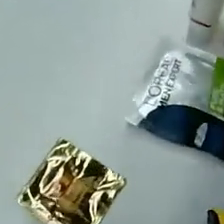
Measured in 3D, the distance from the spot at (147, 4) to the white table at (2, 57) is 19.8 centimetres.
Measured in 3D, the distance from the spot at (178, 150) to the spot at (47, 78) is 13.6 centimetres.
Measured in 3D, the distance from the spot at (109, 106) to the spot at (133, 207) is 8.5 centimetres.
Measured in 3D, the distance from the spot at (0, 4) to the spot at (211, 74) is 32.0 centimetres.
In terms of distance to the camera, between the spot at (47, 78) and the spot at (178, 150) the larger belongs to the spot at (47, 78).
For the white table at (2, 57) versus the spot at (147, 4), the deeper object is the spot at (147, 4).
Checking the spot at (109, 106) against the spot at (0, 4), the farther from the camera turns out to be the spot at (0, 4).
Between the spot at (211, 74) and the spot at (133, 207), the one more in the foreground is the spot at (133, 207).
